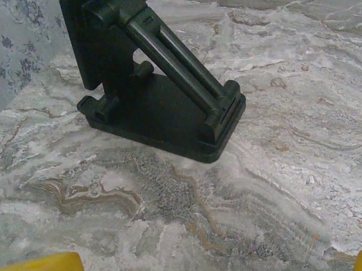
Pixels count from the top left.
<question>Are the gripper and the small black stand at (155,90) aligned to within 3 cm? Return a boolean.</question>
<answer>false</answer>
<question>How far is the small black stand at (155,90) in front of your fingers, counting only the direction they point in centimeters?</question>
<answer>I'd say 15.9 cm.</answer>
